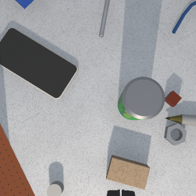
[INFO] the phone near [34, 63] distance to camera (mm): 432
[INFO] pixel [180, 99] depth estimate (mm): 425
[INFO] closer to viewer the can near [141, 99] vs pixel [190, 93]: can near [141, 99]
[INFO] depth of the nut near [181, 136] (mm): 408
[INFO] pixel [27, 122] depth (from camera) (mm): 431
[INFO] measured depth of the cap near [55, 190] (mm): 398
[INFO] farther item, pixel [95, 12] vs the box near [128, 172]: pixel [95, 12]
